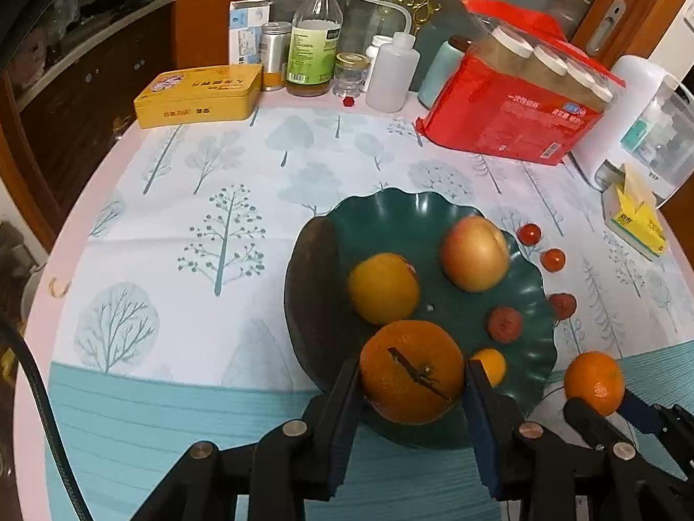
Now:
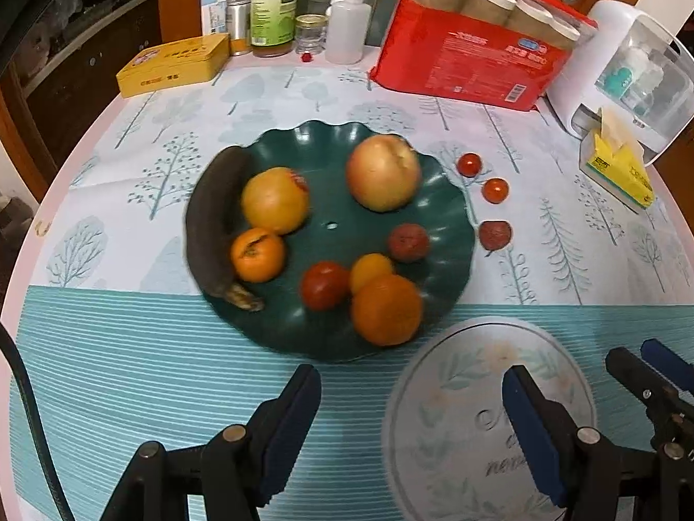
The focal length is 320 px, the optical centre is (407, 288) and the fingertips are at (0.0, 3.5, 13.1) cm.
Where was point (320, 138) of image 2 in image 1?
[401, 209]
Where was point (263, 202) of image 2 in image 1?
[378, 294]
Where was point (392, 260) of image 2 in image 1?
[490, 341]
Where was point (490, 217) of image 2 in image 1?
[555, 288]
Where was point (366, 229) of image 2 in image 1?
[461, 310]
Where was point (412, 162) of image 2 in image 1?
[503, 244]
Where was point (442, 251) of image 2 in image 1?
[532, 330]
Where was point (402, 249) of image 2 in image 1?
[504, 333]
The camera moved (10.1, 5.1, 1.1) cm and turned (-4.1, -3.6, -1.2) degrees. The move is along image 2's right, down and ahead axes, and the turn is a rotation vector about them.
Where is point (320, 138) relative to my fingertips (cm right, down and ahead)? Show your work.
Match in image 1: (401, 209)
Lens distortion: too large to triangulate
Depth ≈ 28.6 cm
Right of the camera ≈ -8.8 cm
Down from the camera ≈ -15.0 cm
Offset = (right, down, depth) − fingertips = (-8.8, -15.0, 28.6) − (0.0, 3.5, 13.1) = (-8.8, -18.5, 15.5) cm
Between the fingers? no
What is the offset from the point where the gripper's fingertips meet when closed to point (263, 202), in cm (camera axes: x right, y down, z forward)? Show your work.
Match in image 1: (378, 294)
Lens distortion: too large to triangulate
Depth ≈ 20.7 cm
Right of the camera ≈ -10.3 cm
Down from the camera ≈ -6.2 cm
Offset = (right, down, depth) − fingertips = (-10.3, -6.2, 20.7) − (0.0, 3.5, 13.1) = (-10.3, -9.7, 7.6) cm
Between the fingers? no
